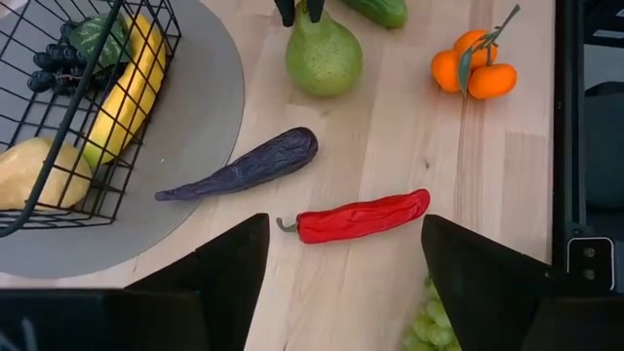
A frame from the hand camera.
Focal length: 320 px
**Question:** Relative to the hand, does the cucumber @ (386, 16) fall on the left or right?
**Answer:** Right

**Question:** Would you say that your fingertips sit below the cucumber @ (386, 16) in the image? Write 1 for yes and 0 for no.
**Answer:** 1

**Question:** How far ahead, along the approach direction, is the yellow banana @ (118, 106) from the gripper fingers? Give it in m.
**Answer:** Roughly 0.23 metres

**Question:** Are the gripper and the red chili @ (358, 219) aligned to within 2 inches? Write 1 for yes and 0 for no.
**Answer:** 0

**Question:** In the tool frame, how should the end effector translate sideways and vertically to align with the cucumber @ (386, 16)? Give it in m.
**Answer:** Right by 0.07 metres; up by 0.11 metres

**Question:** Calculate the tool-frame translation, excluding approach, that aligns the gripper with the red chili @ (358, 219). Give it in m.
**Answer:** Right by 0.03 metres; down by 0.08 metres

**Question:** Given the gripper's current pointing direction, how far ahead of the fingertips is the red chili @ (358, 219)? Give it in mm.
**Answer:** Roughly 163 millimetres

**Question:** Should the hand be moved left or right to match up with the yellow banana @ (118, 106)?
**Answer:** Left

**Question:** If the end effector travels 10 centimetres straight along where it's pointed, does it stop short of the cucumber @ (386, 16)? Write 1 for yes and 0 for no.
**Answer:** 1

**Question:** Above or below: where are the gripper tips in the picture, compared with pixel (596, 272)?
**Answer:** Above

